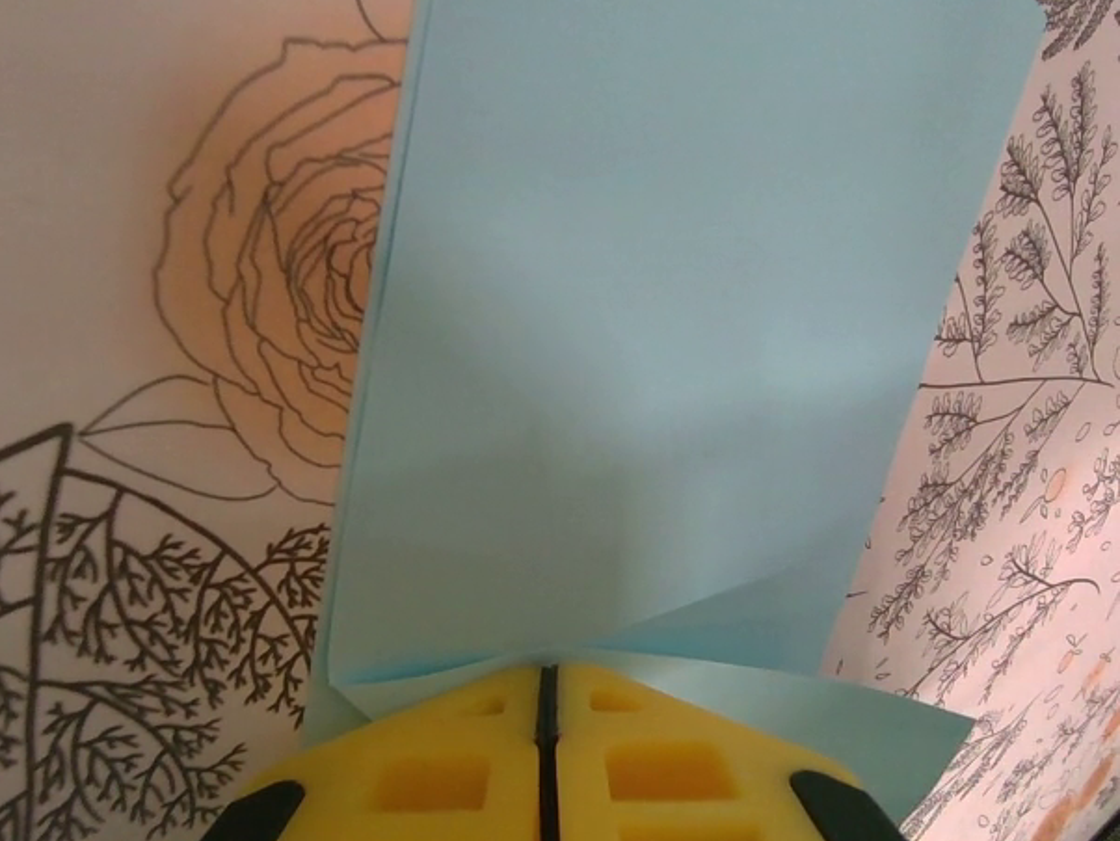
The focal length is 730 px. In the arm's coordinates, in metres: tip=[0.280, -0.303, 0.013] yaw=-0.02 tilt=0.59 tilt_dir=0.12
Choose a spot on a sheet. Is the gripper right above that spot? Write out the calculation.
Sheet: at (674, 319)
Where the gripper would land: (543, 694)
Offset right in the image: about 0.018 m
Offset up in the image: about 0.047 m
Image right, in the arm's axes = (cos(yaw), sin(yaw)) = (cos(-0.02), sin(-0.02)) = (1.000, -0.020)
Image up, in the arm's axes = (-sin(yaw), cos(yaw)) = (0.020, 1.000)
Move = offset right * image right + offset up * image up = 0.018 * (1.000, -0.020) + 0.047 * (0.020, 1.000) = (0.019, 0.047) m
New position = tip + move = (0.280, -0.303) + (0.019, 0.047) = (0.299, -0.256) m
Length of the move = sqrt(0.019^2 + 0.047^2) = 0.051 m
Lined up (within 0.02 m)? 0.051 >= 0.02, so no
